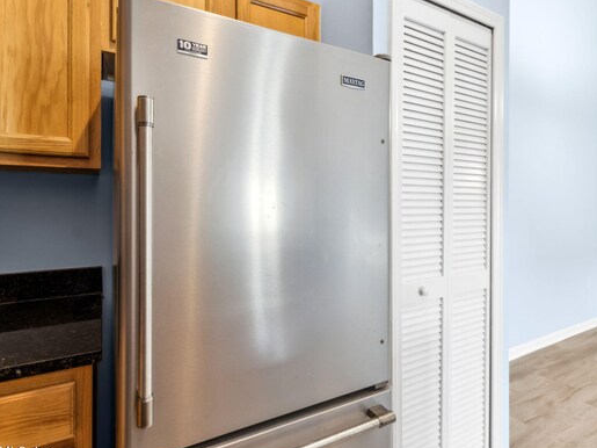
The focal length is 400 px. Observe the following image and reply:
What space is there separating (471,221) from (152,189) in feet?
4.73

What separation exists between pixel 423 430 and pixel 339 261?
942mm

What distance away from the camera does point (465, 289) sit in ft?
5.86

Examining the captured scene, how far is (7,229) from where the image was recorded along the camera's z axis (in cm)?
141

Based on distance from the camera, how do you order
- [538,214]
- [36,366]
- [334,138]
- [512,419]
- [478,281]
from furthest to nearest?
[538,214] > [512,419] > [478,281] > [334,138] > [36,366]

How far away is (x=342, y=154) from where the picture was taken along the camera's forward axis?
45.6 inches

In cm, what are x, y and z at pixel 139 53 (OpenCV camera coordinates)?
(-33, -36, 85)

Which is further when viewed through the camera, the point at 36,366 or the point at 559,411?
the point at 559,411

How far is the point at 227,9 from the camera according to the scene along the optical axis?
4.89 ft

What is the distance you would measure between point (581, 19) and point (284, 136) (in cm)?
465

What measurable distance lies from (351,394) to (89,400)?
0.72m

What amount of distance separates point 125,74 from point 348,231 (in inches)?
27.3

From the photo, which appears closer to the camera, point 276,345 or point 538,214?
point 276,345

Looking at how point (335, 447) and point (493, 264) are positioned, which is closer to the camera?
point (335, 447)

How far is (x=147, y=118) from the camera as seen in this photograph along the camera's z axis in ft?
2.80

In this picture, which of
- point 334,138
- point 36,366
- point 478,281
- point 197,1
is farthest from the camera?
point 478,281

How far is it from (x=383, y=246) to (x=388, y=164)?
26 cm

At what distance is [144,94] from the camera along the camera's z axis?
0.86 meters

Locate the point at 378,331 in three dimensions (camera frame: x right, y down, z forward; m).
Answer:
(0.25, 0.34, 1.26)

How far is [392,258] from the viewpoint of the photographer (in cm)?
143

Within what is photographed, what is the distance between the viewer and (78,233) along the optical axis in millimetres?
1525

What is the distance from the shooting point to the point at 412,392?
158 centimetres

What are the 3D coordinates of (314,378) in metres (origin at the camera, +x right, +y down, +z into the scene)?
(0.05, 0.43, 1.12)
